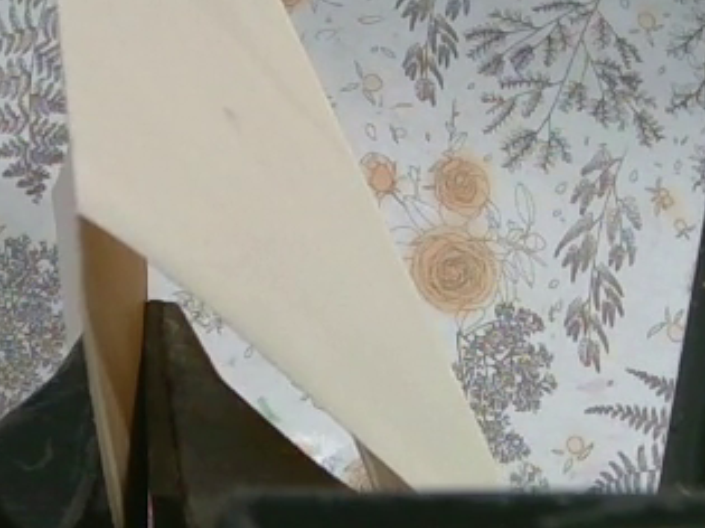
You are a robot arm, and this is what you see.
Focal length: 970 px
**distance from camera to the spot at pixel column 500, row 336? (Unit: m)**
0.46 metres

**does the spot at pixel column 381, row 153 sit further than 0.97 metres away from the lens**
No

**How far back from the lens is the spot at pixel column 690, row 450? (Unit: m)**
0.47 metres

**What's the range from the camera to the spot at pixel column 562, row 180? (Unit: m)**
0.48 metres

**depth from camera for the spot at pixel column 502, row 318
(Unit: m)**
0.46 metres

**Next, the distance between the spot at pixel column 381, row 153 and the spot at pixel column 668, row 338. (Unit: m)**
0.15 metres

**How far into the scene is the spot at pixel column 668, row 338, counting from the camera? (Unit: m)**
0.47 metres

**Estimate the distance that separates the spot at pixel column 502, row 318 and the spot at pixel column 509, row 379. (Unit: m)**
0.03 metres

